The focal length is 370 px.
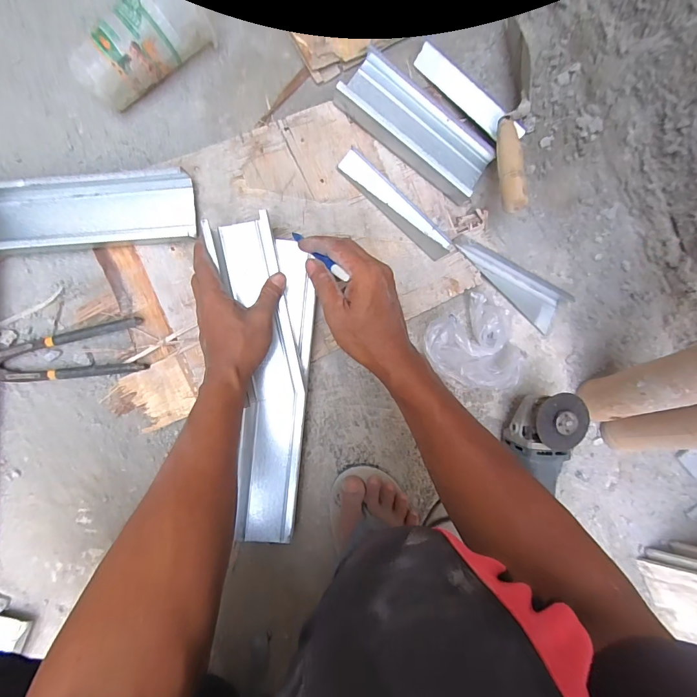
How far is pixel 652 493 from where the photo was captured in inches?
22.73

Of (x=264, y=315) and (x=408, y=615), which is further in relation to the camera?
(x=264, y=315)

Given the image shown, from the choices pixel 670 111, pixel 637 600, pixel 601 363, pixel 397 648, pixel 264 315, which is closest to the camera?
pixel 397 648

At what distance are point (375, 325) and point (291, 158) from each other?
0.293 m

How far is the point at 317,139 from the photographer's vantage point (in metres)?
0.492

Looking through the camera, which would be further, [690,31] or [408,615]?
[690,31]

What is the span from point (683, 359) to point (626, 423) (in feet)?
0.550

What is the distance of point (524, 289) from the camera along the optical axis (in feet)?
1.755

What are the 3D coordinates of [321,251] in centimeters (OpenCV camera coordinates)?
(-2.6, -9.4, 36.3)

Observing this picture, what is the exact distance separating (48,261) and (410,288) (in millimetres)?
466

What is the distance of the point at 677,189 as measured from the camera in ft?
1.593

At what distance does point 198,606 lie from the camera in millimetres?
240

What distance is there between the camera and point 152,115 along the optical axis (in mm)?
480

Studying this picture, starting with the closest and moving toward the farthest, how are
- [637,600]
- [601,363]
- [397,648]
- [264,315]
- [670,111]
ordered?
[397,648], [637,600], [264,315], [670,111], [601,363]

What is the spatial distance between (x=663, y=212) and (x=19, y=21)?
2.840ft

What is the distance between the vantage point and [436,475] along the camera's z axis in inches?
13.19

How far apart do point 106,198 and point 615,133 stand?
0.683m

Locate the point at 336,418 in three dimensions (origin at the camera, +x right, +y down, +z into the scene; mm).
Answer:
(-17, 96, 517)

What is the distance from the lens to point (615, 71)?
19.65 inches

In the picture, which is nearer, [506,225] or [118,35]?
[118,35]

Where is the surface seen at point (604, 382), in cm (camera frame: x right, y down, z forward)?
(33.2, 4.4, 48.6)

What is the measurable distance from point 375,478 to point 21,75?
2.210 ft

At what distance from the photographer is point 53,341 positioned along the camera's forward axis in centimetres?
46.4
